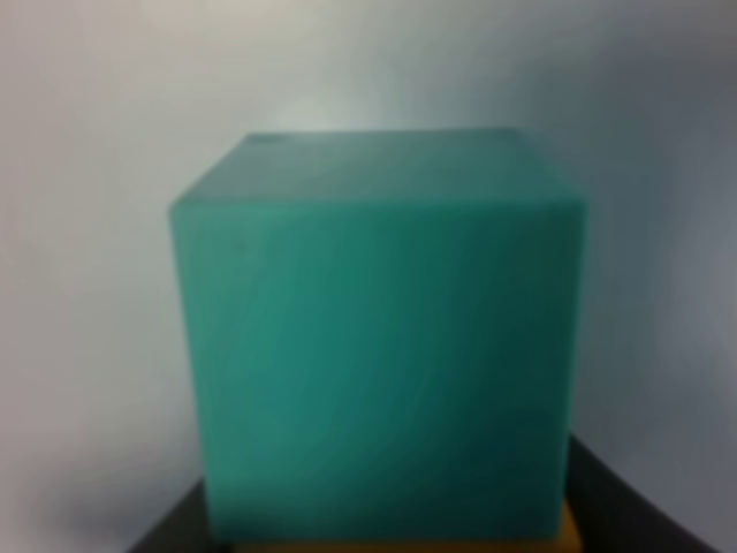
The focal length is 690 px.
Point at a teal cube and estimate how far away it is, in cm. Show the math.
Position in the image: (379, 333)
Edge pixels: (189, 341), (572, 341)
Apparent size = 572 − 189 = 383 px
True size ≈ 3.9 cm
Depth = focal length × true size / apparent size = 690 × 3.9 / 383 = 7.0 cm
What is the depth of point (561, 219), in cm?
6.5
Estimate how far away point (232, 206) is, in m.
0.065
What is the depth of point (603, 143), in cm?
10.1
